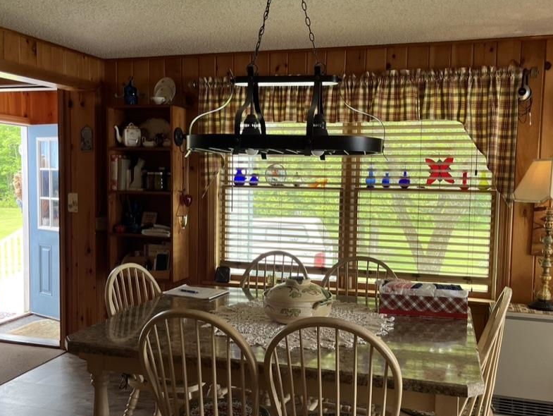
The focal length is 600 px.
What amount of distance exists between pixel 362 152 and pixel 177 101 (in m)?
2.52

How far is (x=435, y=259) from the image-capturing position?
401 cm

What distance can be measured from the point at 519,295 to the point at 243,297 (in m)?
1.84

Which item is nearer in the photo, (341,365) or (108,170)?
(341,365)

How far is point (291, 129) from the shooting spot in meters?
4.29

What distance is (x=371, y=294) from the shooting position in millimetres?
3979

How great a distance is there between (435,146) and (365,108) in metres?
0.53

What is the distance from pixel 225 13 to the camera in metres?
3.35

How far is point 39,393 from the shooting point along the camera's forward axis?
3.86m

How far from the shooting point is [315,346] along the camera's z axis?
2.29 meters

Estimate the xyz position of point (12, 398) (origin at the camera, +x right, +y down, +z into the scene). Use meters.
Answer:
(-1.69, 1.22, 3.78)

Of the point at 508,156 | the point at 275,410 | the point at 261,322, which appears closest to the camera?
the point at 275,410

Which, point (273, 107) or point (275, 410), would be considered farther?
point (273, 107)

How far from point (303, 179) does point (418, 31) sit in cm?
127

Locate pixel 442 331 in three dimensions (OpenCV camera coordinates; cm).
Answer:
(72, 54, 258)

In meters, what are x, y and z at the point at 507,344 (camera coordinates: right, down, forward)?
(1.35, 0.80, 3.47)

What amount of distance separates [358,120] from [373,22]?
2.51 feet

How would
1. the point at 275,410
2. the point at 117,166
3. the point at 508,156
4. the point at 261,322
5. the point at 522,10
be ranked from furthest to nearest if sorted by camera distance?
the point at 117,166 → the point at 508,156 → the point at 522,10 → the point at 261,322 → the point at 275,410

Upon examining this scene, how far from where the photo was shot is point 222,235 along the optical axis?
451 cm

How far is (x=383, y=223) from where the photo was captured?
13.5 feet

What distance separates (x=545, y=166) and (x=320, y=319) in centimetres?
216

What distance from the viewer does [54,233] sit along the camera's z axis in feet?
19.5

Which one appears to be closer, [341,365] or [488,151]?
[341,365]
